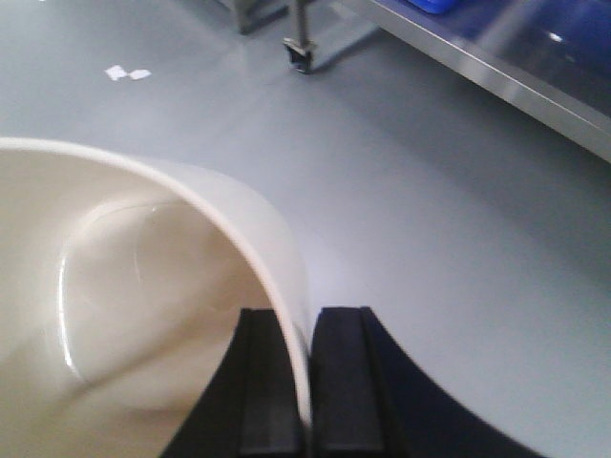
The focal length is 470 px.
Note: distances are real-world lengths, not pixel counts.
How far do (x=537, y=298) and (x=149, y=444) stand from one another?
1069mm

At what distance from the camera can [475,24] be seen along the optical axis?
114.6cm

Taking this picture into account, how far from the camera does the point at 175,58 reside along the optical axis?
170.2 cm

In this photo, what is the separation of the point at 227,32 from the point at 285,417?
1.846m

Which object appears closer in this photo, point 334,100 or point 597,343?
point 597,343

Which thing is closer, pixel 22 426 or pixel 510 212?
pixel 22 426

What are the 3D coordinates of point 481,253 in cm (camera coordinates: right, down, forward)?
(43.2, 9.8, 115.9)

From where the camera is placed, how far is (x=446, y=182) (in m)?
1.291

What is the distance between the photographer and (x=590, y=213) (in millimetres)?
1213

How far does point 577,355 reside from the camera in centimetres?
100.5

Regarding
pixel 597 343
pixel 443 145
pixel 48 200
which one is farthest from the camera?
pixel 443 145

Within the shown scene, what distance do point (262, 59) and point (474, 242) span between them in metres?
0.966

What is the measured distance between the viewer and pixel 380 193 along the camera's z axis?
4.220 feet

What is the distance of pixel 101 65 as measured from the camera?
1.726 meters

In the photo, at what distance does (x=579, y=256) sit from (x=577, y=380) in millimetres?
308

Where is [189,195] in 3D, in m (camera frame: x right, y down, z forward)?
(-0.032, -0.005, 0.130)

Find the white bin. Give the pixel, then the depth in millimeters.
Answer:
[143,286], 201 millimeters

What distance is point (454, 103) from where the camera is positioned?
1.472 m
